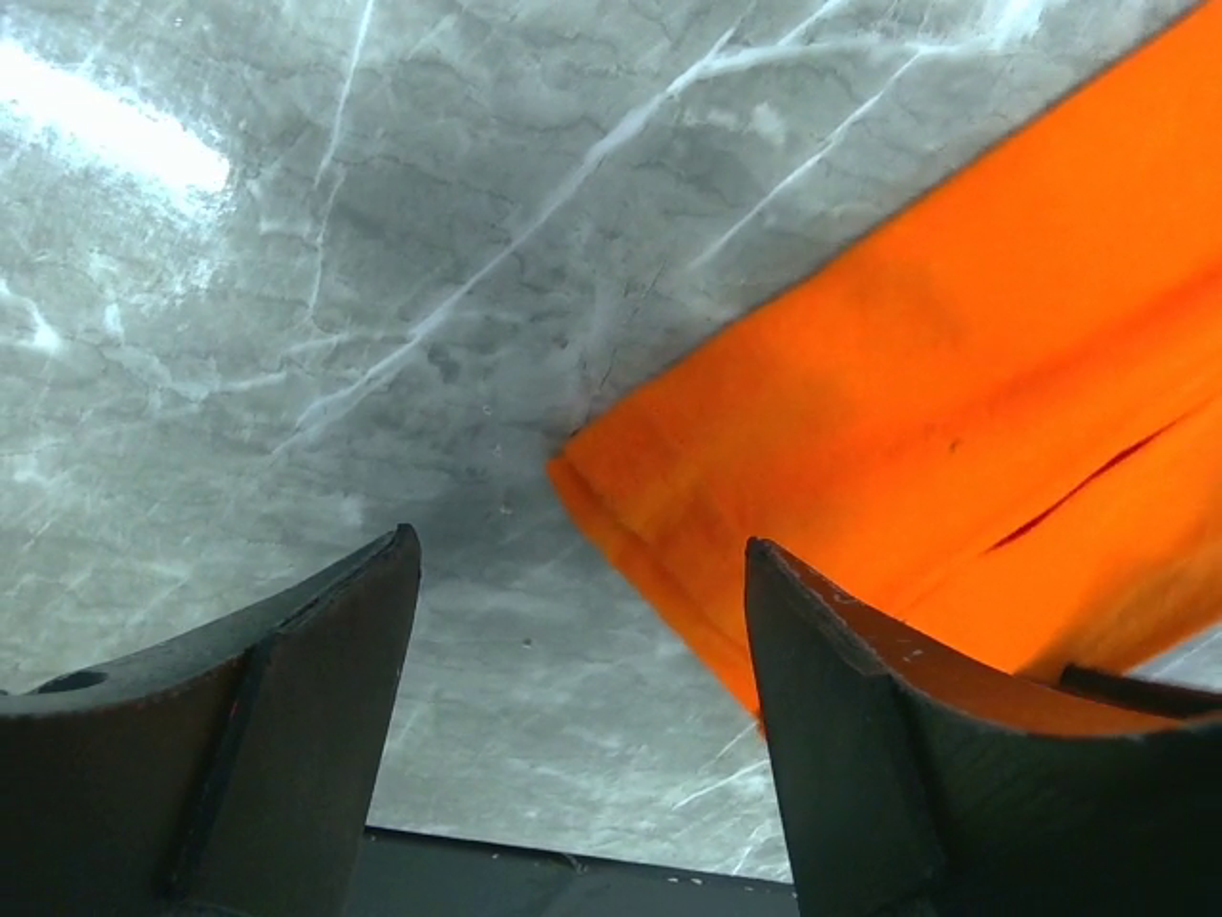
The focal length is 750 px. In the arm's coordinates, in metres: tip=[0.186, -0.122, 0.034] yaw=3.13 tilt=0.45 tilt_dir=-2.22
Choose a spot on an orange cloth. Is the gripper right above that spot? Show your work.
Orange cloth: at (969, 419)
Where the gripper would land: (549, 480)
Gap right in the picture ≈ 0.107 m
Gap up in the picture ≈ 0.006 m
Picture right, in the arm's axes = (cos(yaw), sin(yaw)) = (cos(3.13), sin(3.13)) = (-1.000, 0.012)
Picture up, in the arm's axes = (-sin(yaw), cos(yaw)) = (-0.012, -1.000)
Move = gap right · picture right + gap up · picture up = 0.107 · (-1.000, 0.012) + 0.006 · (-0.012, -1.000) = (-0.107, -0.005) m
Target = tip + move = (0.186, -0.122) + (-0.107, -0.005) = (0.079, -0.127) m
Length of the move = √((-0.107)² + (-0.005)²) = 0.107 m
Lined up (within 0.02 m)? 0.107 ≥ 0.02, so no
